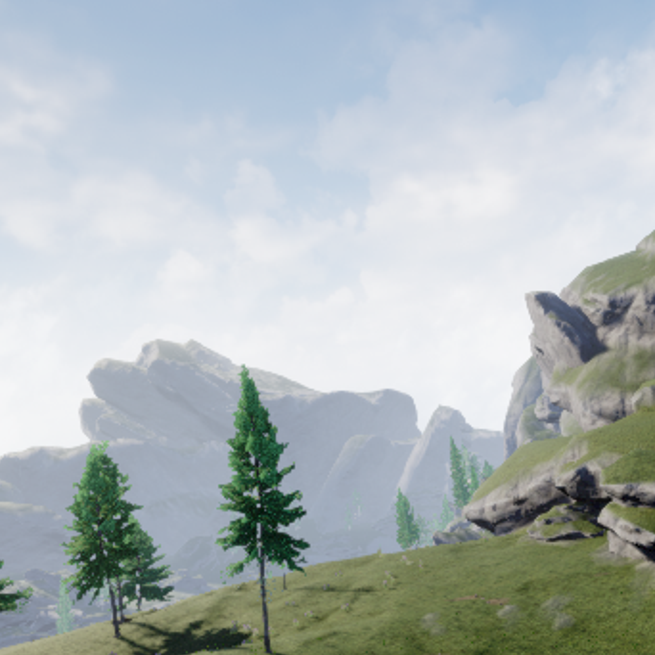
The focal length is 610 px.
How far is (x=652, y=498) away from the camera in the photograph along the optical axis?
3749cm

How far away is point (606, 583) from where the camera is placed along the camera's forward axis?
35.4 meters

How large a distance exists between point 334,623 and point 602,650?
17.1 meters

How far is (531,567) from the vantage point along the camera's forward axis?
40.5 meters

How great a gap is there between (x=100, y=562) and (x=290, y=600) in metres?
13.4

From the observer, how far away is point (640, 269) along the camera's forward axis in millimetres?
73609

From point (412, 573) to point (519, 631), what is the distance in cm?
1368

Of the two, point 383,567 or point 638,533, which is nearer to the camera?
point 638,533

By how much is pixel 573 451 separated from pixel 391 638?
2798cm

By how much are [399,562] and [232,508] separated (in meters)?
21.7

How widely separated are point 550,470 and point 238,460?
3318 centimetres

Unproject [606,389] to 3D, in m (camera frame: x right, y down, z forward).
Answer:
(32.30, 7.36, 66.01)

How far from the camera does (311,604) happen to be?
44386 mm

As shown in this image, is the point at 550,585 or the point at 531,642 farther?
the point at 550,585

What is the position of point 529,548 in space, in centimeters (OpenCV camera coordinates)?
(1601, 1754, 4548)

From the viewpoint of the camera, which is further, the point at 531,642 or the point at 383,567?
the point at 383,567

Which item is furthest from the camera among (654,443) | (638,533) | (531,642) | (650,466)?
(654,443)

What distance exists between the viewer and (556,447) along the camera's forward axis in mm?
59001

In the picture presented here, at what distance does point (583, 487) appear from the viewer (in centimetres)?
4843

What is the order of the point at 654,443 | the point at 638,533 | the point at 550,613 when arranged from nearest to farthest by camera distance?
the point at 550,613, the point at 638,533, the point at 654,443

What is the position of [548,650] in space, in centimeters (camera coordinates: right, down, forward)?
(1177, 1720, 3026)

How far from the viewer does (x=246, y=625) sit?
136 ft

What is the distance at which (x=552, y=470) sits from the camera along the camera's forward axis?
53.9m
